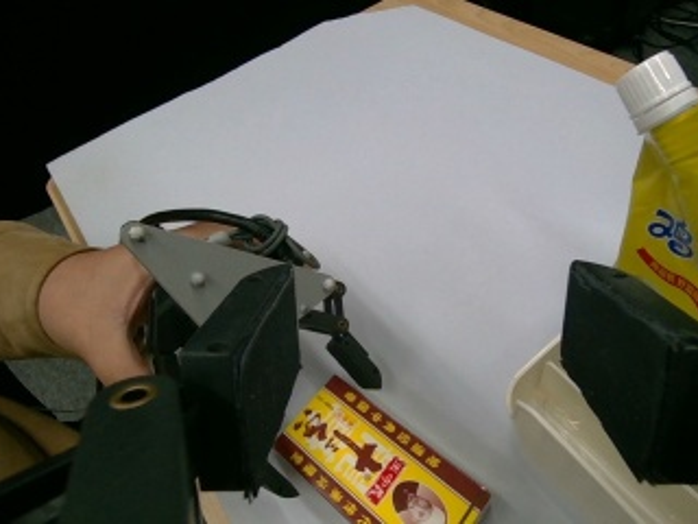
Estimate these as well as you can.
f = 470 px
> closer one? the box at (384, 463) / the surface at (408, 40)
That's the box at (384, 463).
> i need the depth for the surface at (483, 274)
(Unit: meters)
Looks like 0.363 m.
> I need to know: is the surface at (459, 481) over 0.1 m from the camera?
yes
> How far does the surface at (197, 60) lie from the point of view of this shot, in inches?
That's 55.8 in.
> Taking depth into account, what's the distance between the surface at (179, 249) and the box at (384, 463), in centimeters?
I get 16.5 cm.
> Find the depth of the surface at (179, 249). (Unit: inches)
Roughly 8.1 in from the viewpoint.
